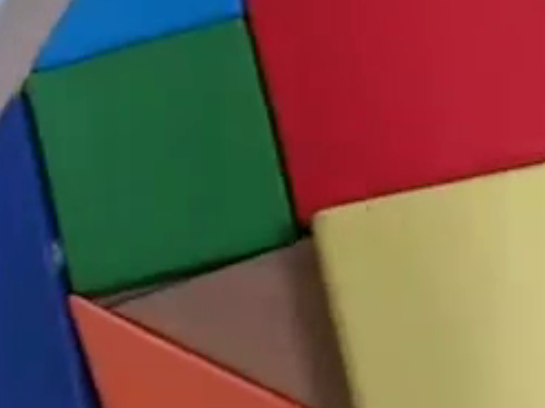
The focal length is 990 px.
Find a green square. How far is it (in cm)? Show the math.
Location: (168, 188)
Endpoints: (131, 47), (187, 272)
Span in pixels = sqrt((187 - 131)^2 + (272 - 47)^2) = 232 px
True span ≈ 3.7 cm
Distance = focal length * true span / span in pixels = 990 * 3.7 / 232 = 15.8 cm
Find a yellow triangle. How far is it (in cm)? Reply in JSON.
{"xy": [501, 303], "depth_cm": 14.9}
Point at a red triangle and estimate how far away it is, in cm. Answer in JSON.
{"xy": [422, 67], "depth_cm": 15.3}
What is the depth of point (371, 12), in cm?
15.4
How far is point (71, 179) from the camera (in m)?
0.157
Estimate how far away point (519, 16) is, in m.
0.153
